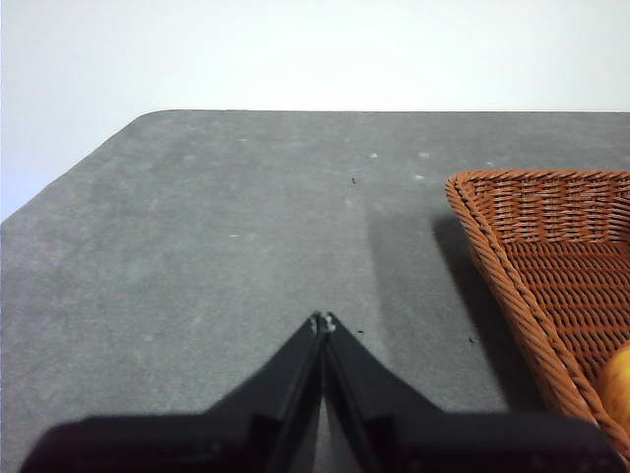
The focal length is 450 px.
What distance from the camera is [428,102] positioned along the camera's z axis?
71.7 centimetres

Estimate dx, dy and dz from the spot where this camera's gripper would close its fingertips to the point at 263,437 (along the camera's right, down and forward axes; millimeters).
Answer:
(-9, -3, -64)

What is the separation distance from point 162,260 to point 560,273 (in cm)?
31.3

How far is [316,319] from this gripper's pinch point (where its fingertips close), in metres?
0.007

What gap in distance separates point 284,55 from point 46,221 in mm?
421

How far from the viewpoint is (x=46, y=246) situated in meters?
0.380

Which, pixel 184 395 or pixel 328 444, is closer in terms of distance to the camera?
pixel 328 444

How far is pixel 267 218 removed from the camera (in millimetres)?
424

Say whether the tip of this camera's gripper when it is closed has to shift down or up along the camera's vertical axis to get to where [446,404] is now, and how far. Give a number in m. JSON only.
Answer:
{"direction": "down", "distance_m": 0.064}

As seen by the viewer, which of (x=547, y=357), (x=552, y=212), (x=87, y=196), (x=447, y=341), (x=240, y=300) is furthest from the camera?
(x=87, y=196)

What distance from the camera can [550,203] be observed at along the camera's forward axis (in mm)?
382

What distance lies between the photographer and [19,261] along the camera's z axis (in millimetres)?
361

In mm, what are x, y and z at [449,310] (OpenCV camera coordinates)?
(89, 52, 316)

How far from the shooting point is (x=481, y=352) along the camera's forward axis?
0.283 m

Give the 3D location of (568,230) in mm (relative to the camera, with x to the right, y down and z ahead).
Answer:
(210, -6, 384)

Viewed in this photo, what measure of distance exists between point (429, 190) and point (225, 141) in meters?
0.290

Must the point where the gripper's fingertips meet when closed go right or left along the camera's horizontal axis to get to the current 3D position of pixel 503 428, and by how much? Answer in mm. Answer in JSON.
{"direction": "right", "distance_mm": 21}

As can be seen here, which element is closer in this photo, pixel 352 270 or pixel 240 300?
pixel 240 300

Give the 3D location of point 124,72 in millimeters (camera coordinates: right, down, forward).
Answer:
(-305, -254, 692)

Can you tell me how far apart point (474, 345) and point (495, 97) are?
546mm

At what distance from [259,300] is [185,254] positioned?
8.9 cm

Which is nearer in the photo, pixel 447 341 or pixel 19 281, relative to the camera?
pixel 447 341

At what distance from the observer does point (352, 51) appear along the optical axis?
0.677 metres

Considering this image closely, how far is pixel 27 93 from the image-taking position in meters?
0.705

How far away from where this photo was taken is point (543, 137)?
61.8cm

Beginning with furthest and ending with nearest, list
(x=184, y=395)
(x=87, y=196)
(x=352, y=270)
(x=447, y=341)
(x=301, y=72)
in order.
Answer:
1. (x=301, y=72)
2. (x=87, y=196)
3. (x=352, y=270)
4. (x=447, y=341)
5. (x=184, y=395)

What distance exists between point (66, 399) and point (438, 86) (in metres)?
0.646
